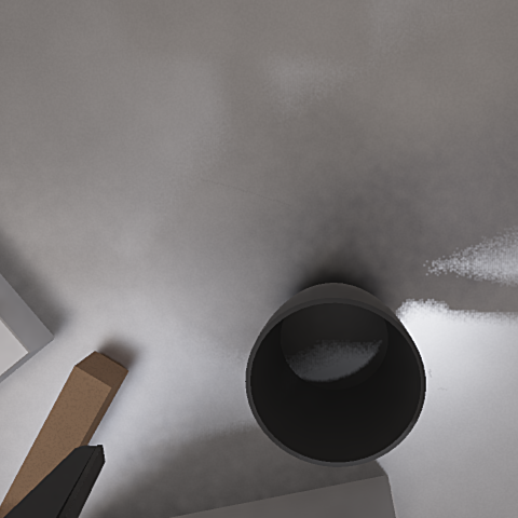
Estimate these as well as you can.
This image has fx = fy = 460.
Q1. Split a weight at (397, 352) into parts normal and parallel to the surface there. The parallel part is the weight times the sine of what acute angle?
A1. 80°

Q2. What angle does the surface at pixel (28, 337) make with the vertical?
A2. 0°

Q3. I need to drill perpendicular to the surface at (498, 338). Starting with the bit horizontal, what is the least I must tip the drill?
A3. 90°

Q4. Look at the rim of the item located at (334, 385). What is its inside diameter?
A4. 4.6 centimetres

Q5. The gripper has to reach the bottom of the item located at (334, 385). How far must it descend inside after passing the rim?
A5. 3.7 centimetres

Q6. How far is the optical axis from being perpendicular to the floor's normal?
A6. 77°

